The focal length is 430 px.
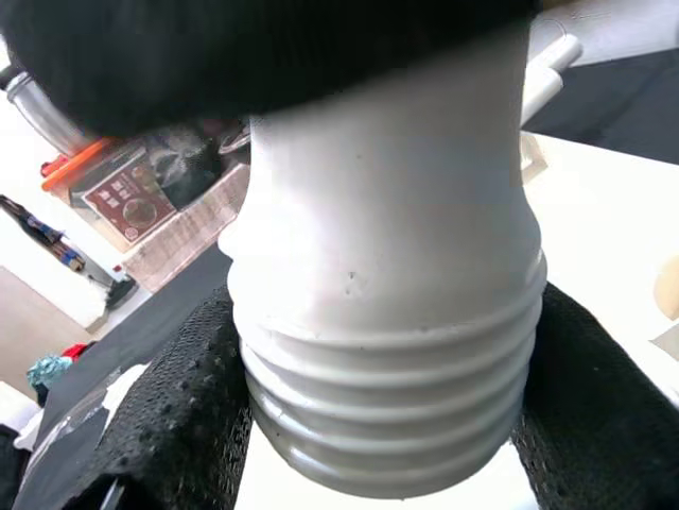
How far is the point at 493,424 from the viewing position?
6.6 centimetres

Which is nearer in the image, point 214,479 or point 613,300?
point 214,479

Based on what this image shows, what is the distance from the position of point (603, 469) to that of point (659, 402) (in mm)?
12

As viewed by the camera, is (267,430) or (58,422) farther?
(58,422)

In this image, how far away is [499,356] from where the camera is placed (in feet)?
0.200

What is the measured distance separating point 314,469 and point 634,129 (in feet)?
1.247

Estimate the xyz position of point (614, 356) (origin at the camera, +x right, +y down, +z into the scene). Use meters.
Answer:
(0.041, 0.015, 0.065)

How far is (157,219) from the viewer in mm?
1140

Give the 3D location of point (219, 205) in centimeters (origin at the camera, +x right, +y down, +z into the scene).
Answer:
(-33.1, -13.3, 114.8)

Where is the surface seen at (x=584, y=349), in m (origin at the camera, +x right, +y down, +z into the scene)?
(0.037, 0.014, 0.067)

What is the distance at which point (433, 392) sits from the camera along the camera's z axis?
0.059 m

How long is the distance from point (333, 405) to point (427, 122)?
0.040 meters

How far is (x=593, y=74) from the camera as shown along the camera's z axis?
1.455 feet

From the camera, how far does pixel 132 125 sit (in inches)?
2.12

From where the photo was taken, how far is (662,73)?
14.84 inches

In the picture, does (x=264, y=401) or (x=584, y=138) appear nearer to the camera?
(x=264, y=401)

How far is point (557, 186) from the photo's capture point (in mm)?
310

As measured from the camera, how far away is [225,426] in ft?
0.215

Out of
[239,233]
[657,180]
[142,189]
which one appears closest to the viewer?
[239,233]

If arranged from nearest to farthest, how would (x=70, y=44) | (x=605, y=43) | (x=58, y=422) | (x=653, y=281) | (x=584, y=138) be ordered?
(x=70, y=44), (x=653, y=281), (x=584, y=138), (x=605, y=43), (x=58, y=422)

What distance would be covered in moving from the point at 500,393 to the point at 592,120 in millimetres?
397

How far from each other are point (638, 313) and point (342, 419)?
0.186 metres

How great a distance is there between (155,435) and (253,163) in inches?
1.58
